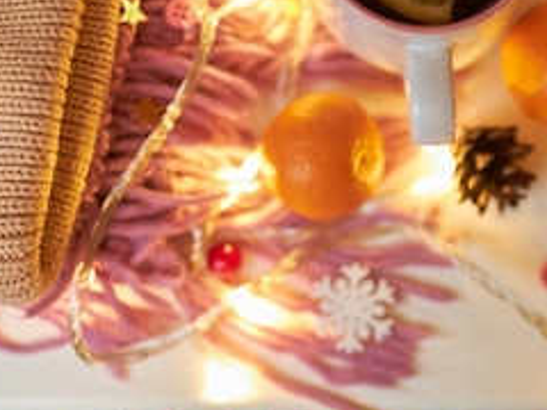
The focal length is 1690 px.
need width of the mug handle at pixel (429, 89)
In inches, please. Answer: Somewhere near 0.6 inches.
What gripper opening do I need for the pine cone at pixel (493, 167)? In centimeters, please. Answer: About 3.3 centimeters.
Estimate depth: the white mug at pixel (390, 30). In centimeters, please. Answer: That's 59.6 centimeters.
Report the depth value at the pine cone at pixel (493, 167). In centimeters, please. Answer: Estimated at 66.3 centimeters.
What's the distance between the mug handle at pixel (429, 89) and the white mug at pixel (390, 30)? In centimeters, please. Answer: Close to 2.6 centimeters.
